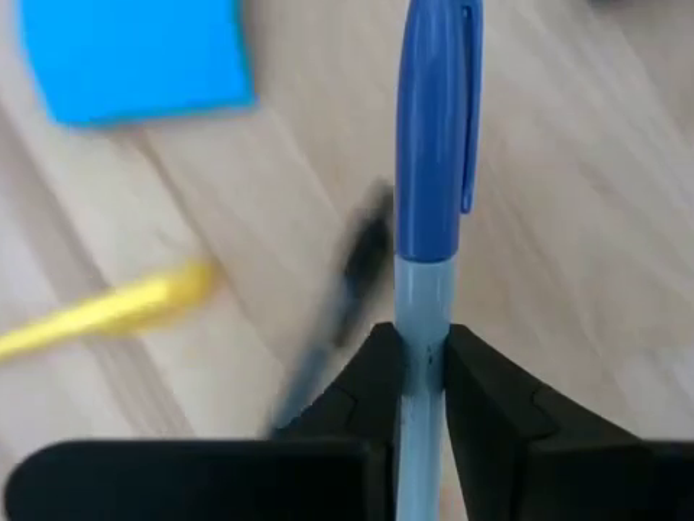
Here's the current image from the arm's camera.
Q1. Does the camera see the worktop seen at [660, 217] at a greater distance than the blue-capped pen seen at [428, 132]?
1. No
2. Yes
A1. 2.

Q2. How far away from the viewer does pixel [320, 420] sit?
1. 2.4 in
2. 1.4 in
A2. 1.

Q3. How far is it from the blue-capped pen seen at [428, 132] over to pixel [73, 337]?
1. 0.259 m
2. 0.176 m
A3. 2.

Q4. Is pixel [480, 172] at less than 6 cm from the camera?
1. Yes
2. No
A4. 2.

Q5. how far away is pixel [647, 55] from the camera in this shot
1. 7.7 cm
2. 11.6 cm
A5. 2.

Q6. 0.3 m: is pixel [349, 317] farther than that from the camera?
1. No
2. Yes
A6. 1.

